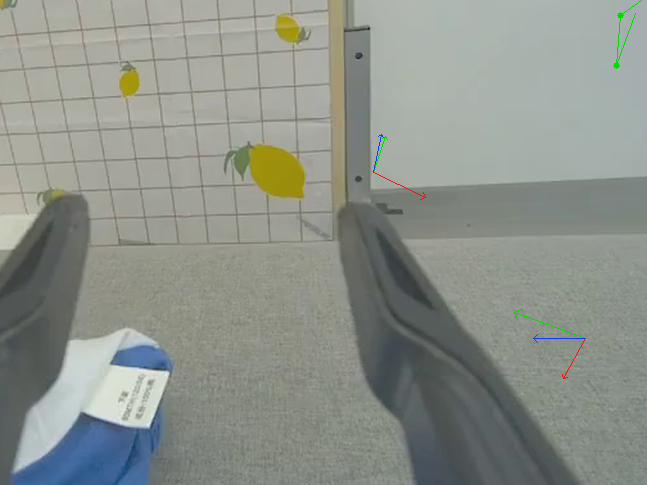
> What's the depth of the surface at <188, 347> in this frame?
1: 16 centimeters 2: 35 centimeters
2
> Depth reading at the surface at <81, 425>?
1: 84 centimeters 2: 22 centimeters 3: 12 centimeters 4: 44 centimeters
2
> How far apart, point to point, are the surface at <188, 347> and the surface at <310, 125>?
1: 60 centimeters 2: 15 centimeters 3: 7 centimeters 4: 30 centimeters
1
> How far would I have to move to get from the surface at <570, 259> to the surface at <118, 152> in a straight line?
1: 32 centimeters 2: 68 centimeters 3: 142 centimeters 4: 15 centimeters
2
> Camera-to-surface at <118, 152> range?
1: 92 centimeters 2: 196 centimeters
1
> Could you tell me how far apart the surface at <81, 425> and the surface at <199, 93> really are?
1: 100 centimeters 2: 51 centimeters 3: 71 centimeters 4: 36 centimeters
3
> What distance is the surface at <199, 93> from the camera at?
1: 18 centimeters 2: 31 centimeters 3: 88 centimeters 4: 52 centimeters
3
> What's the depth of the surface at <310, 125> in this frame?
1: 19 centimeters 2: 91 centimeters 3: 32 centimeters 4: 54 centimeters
2
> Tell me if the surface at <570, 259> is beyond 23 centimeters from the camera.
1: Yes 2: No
1
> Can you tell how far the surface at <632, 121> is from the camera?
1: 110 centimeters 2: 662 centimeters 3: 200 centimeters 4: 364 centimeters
1
